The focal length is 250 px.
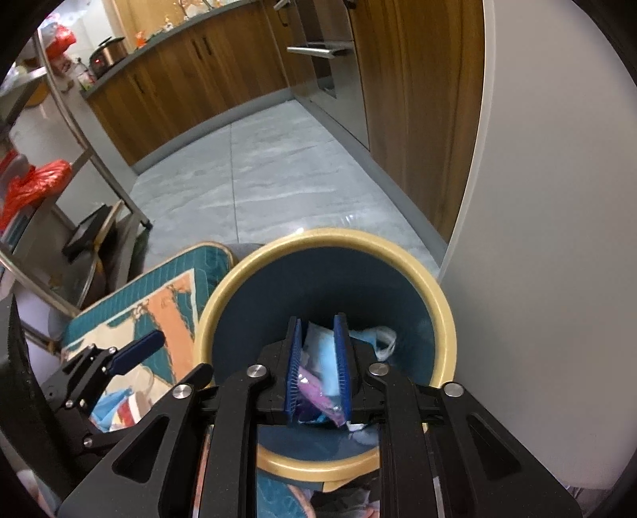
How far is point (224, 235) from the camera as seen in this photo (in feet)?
2.32

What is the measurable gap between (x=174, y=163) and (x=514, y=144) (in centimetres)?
155.4

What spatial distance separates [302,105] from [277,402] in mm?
1457

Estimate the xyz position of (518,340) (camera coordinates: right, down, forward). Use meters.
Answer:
(0.167, 0.064, 0.148)

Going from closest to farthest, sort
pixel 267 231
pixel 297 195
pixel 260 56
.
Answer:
1. pixel 267 231
2. pixel 297 195
3. pixel 260 56

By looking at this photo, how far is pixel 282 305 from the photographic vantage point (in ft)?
1.10

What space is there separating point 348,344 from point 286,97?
1.63 meters

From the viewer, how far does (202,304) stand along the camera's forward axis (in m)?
0.29

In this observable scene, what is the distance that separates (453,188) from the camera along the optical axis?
1.086 feet

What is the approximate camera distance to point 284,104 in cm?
127.6

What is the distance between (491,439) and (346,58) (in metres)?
0.66

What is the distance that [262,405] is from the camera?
67 millimetres

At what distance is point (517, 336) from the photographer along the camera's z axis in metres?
0.15

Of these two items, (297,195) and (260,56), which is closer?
(297,195)

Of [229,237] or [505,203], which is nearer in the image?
[505,203]

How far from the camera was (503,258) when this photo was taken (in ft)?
0.49

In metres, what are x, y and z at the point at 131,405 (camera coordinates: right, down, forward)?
(-0.226, 0.171, 0.194)
